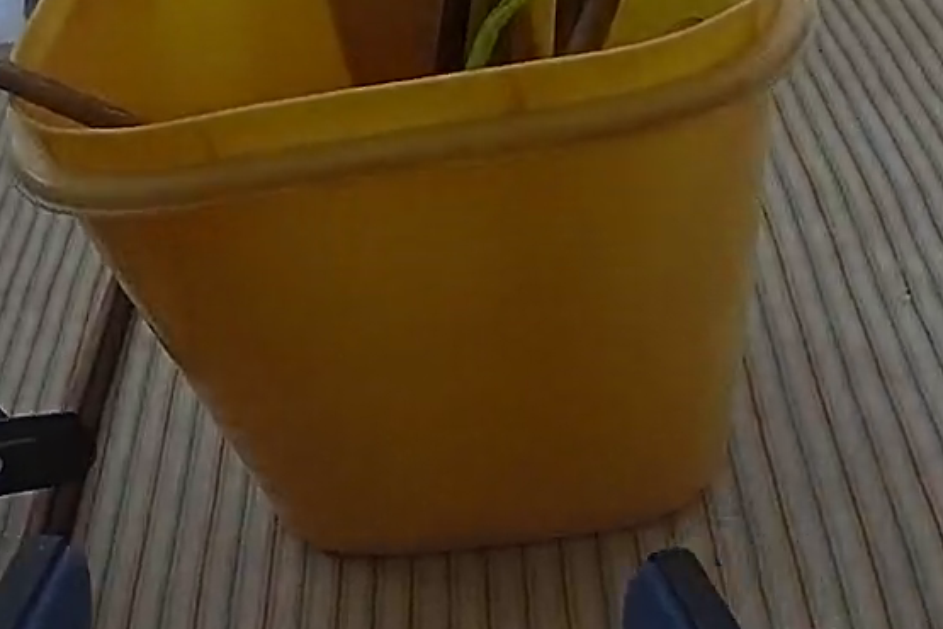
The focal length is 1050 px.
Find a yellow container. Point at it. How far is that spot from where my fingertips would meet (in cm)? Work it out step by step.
Where the fingertips would meet: at (351, 569), depth ≈ 12.9 cm
Yellow container: at (463, 305), depth ≈ 17.6 cm
Ahead = object depth - fingertip depth = 17.6 - 12.9 = 4.7 cm
Right of the fingertips ≈ 1.9 cm
Down from the fingertips ≈ -3.2 cm
Straight-line distance = √(ahead² + right² + down²) = √(4.7² + 1.9² + (-3.2)²) = 6.0 cm
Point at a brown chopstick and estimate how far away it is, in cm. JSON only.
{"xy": [593, 21], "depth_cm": 20.8}
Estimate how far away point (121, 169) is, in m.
0.157
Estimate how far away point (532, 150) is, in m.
0.146
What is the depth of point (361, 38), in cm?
26.0
